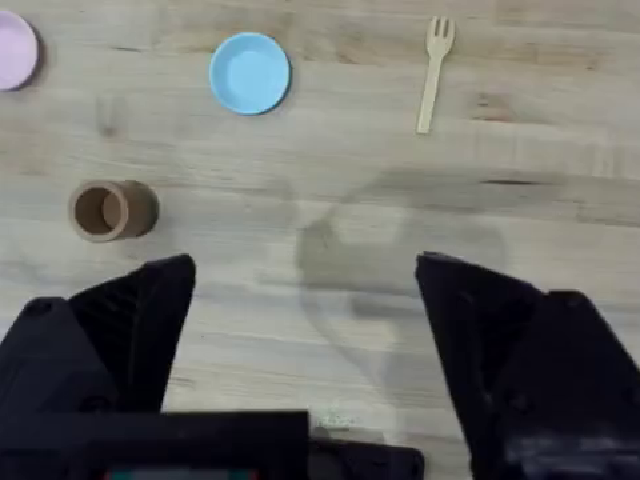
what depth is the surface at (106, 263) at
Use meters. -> roughly 0.500 m
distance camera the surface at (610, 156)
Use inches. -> roughly 18.9 in
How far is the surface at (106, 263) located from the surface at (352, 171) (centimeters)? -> roughly 27.1 cm
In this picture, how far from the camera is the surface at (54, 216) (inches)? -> roughly 19.6 in
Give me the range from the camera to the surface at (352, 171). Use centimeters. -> roughly 48.6 cm
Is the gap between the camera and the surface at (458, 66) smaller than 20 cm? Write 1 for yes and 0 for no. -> 0
